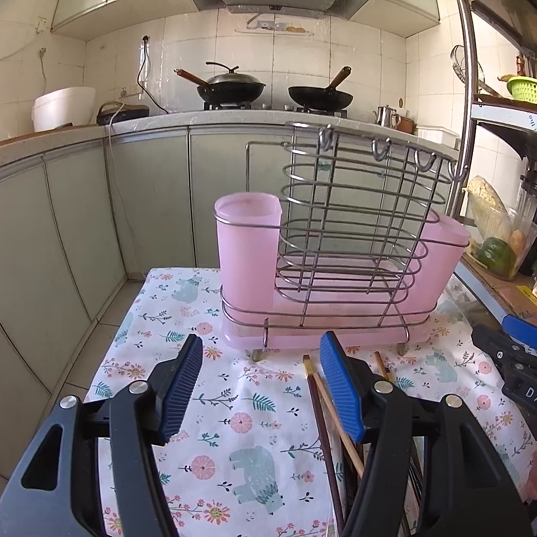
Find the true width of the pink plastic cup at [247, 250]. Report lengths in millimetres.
About 53 mm across.
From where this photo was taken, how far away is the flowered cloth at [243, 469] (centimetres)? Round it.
I'd estimate 17 cm.
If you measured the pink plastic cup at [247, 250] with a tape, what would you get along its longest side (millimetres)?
Somewhere around 134 mm.
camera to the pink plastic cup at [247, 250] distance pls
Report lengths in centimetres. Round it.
The camera is 22 cm from the pink plastic cup at [247, 250].
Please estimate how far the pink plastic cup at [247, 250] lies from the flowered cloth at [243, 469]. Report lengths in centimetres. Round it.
19 cm
